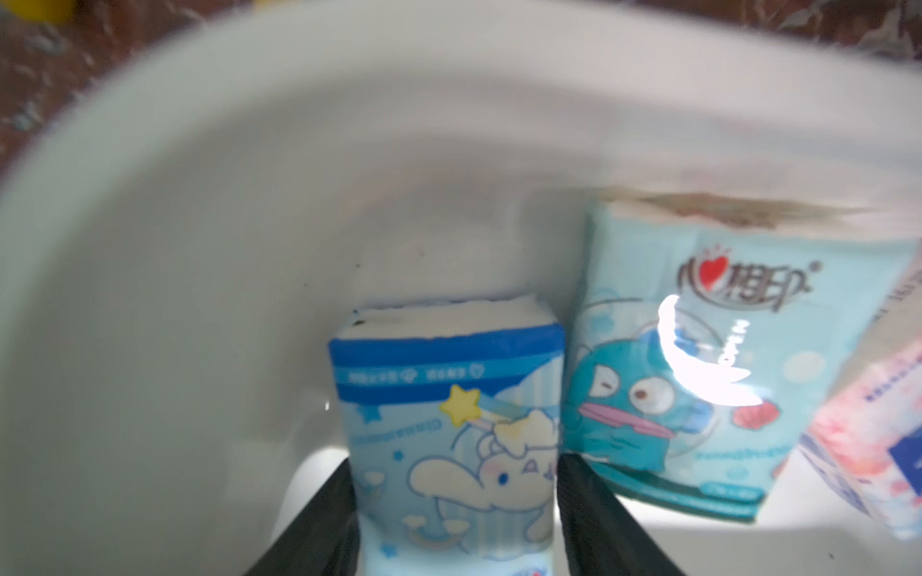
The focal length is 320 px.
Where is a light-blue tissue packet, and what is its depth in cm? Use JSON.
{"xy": [721, 320], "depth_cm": 6.8}
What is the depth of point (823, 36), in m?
0.086
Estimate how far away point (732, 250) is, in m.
0.064
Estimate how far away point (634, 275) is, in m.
0.070
